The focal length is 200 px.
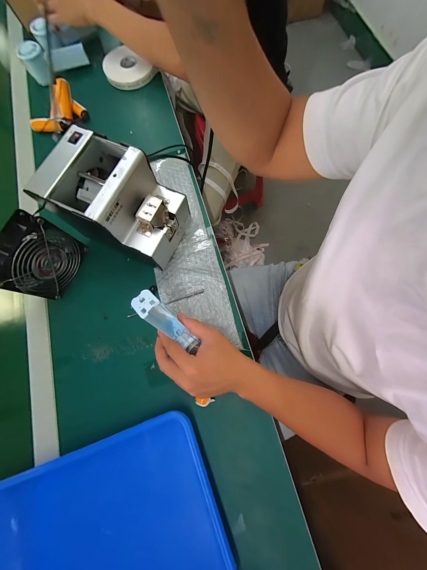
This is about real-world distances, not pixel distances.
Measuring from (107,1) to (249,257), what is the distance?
96.1 centimetres

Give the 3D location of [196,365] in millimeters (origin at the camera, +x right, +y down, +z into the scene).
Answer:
(-22, 103, 258)

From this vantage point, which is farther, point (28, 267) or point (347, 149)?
point (28, 267)

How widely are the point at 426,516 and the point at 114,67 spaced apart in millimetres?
999

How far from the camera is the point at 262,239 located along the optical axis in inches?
53.89

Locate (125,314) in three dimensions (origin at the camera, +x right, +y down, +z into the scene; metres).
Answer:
(-0.167, 0.055, 0.378)

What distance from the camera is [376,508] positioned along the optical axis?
1.447ft

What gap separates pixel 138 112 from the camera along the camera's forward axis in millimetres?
584

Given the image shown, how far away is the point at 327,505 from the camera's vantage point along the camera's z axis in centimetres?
44.0

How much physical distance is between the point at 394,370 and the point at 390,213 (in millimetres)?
163

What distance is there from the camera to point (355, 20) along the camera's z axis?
1.455 metres

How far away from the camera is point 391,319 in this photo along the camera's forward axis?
220 millimetres

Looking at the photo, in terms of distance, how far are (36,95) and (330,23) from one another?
2284mm

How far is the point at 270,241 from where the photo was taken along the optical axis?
1.374 m

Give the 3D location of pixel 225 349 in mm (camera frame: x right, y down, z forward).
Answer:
(16, 89, 278)

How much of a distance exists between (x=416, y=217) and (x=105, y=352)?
1.520 ft

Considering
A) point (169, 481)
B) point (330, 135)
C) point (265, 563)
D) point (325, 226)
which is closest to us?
point (330, 135)

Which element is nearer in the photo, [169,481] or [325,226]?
[169,481]

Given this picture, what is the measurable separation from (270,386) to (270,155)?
12.11 inches

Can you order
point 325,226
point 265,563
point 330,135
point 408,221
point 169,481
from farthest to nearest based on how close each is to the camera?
point 325,226
point 169,481
point 265,563
point 330,135
point 408,221

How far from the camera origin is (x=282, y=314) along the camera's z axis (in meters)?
0.431

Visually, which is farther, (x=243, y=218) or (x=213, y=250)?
(x=243, y=218)

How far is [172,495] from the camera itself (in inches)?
16.13
